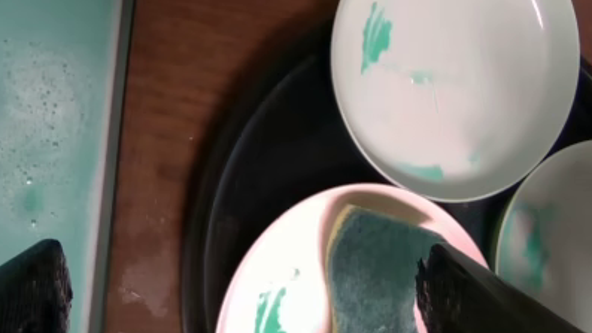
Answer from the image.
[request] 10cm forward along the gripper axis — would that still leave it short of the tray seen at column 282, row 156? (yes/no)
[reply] Yes
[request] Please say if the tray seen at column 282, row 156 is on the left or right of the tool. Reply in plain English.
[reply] Compared with the jaws, the tray seen at column 282, row 156 is off to the right.
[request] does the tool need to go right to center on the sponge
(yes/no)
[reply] Yes
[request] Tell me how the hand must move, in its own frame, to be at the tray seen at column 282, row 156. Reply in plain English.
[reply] Using the gripper's own axes, the move from the fingertips to the tray seen at column 282, row 156 is 2.3cm to the right, 9.4cm down and 18.4cm forward.
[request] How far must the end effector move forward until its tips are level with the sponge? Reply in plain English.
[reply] Along where the gripper points, the separation between its tips and the sponge is 13.4cm.
